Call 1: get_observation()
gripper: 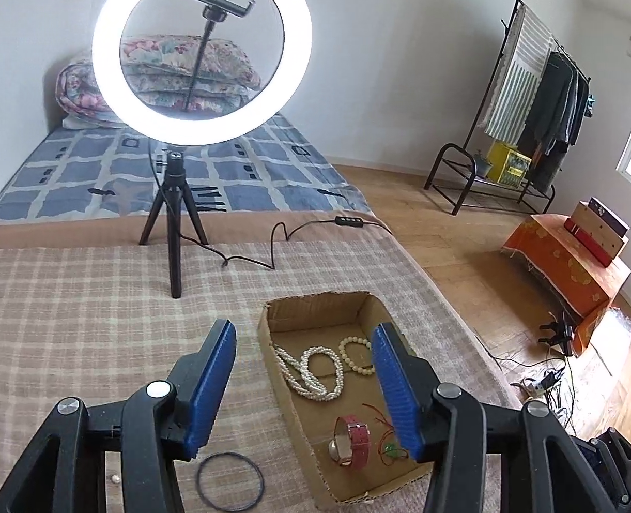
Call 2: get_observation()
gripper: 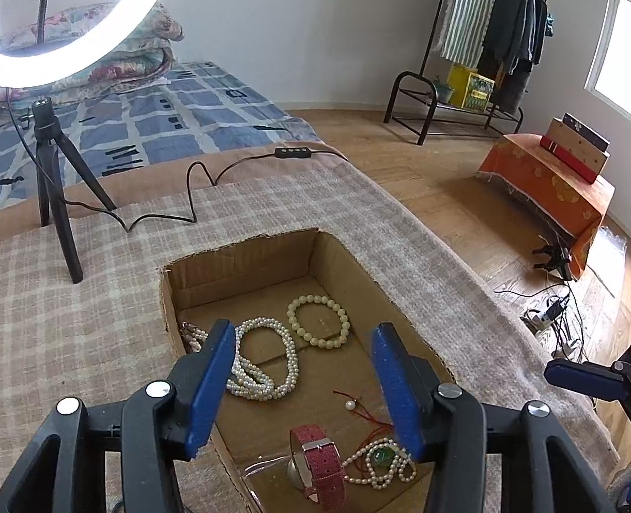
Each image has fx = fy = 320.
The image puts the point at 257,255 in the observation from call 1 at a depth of 0.6 meters.
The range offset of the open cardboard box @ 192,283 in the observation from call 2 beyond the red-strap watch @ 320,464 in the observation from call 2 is 0.1 meters.
